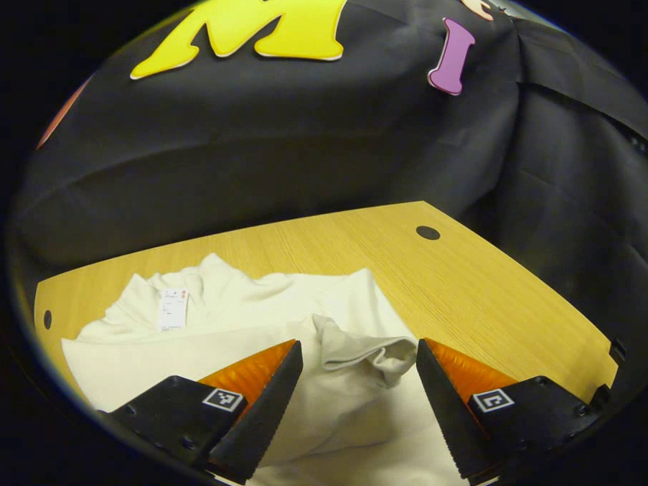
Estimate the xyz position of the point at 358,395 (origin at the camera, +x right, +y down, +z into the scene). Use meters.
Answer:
(0.024, 0.153, 0.161)

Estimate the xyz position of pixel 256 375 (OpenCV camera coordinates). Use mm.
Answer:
(-37, 73, 94)

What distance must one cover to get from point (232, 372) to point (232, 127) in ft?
1.164

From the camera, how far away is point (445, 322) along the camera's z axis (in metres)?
0.248

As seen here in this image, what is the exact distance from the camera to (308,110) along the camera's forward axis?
1.075 ft

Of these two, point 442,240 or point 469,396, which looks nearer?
point 469,396

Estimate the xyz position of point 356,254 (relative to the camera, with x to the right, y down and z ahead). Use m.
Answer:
(0.051, 0.021, 0.364)

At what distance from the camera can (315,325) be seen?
9.02 inches

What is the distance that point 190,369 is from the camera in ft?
0.528

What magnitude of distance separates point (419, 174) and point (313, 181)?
0.277 meters

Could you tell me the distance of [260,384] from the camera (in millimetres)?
86

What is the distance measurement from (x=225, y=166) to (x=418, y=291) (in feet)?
1.218

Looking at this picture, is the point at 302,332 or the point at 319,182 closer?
the point at 302,332

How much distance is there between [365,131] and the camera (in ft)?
1.261

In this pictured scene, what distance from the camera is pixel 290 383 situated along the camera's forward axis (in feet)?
0.356

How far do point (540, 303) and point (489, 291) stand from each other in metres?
0.120

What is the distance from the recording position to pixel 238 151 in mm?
326

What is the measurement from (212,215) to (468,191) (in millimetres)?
715

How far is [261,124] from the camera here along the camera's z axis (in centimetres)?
31.2

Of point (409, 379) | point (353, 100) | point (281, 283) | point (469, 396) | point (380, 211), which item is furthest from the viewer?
point (380, 211)

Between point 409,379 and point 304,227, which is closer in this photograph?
point 409,379

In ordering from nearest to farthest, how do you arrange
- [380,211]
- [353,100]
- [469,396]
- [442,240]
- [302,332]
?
[469,396] → [302,332] → [353,100] → [442,240] → [380,211]

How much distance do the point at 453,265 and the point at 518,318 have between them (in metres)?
0.156
